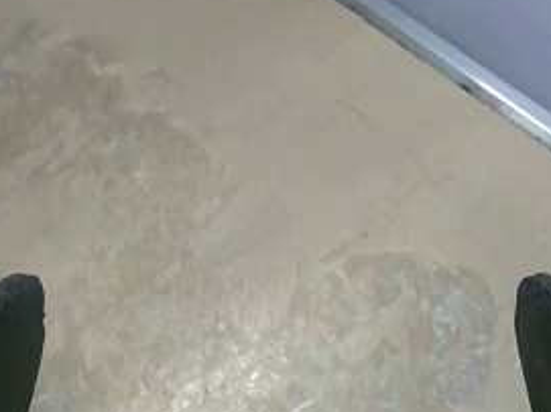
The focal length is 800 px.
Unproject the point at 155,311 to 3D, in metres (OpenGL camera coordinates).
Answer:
(-0.048, -0.042, -0.319)

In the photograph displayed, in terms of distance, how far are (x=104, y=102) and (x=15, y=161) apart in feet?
0.161

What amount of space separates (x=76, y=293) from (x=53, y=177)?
5.9 centimetres

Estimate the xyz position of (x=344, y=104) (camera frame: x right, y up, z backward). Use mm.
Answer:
(31, 46, -363)

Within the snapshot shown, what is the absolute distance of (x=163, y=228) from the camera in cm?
33.9

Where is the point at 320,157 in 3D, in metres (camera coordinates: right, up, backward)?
(0.019, 0.021, -0.350)

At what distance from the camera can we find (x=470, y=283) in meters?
0.315

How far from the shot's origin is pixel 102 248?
336 millimetres

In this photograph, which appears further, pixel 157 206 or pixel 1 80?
pixel 1 80

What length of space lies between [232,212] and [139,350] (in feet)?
0.230

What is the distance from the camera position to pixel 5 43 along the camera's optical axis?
15.73 inches

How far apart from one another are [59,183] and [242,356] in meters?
0.117

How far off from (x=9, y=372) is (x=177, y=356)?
18.1 centimetres

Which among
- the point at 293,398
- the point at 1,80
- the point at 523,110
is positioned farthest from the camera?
the point at 1,80

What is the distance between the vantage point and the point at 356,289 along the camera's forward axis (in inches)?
12.50

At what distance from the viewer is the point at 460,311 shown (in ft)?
1.013

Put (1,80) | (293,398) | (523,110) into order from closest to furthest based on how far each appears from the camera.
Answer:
(293,398), (523,110), (1,80)

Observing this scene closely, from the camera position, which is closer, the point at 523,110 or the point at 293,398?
the point at 293,398

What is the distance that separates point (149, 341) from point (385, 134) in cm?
13.6

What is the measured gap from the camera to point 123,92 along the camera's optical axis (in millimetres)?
378

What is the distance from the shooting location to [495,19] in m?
0.380

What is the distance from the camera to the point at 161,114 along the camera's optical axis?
36.9 centimetres

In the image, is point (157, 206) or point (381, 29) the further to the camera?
point (381, 29)
